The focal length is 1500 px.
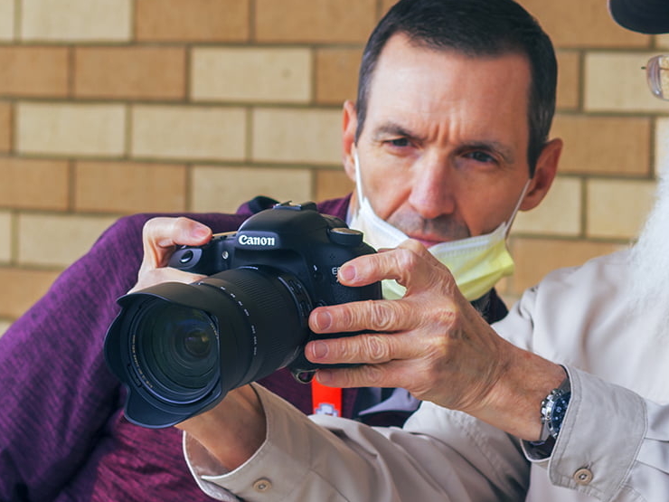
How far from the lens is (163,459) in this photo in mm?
1836

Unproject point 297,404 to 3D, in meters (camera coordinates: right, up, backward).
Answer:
(-0.04, -0.19, -1.88)

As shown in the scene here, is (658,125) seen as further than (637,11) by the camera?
Yes

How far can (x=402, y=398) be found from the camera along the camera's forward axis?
6.20ft

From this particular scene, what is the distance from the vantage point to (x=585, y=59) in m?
3.27

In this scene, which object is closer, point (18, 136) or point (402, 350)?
point (402, 350)

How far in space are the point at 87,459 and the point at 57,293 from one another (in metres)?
0.21

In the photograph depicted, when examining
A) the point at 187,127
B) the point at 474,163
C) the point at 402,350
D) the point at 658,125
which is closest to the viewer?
the point at 402,350

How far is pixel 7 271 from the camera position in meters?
3.90

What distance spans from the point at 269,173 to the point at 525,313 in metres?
1.87

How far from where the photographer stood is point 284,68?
3574 millimetres

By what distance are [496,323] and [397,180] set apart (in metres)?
0.23

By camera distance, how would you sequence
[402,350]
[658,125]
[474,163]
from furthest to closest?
[658,125] → [474,163] → [402,350]

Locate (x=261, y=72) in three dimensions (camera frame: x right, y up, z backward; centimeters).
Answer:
(-17, 43, -360)

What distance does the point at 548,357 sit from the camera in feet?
5.59

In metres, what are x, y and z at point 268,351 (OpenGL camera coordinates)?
(-0.06, -0.08, -1.28)

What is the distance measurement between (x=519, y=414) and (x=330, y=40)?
7.43 feet

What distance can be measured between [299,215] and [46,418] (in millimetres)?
654

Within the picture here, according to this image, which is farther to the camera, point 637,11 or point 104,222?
point 104,222

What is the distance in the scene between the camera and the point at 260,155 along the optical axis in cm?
360

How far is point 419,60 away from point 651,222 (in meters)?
0.35

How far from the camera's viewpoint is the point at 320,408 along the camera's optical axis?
5.88ft

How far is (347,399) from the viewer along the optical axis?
1.89 meters
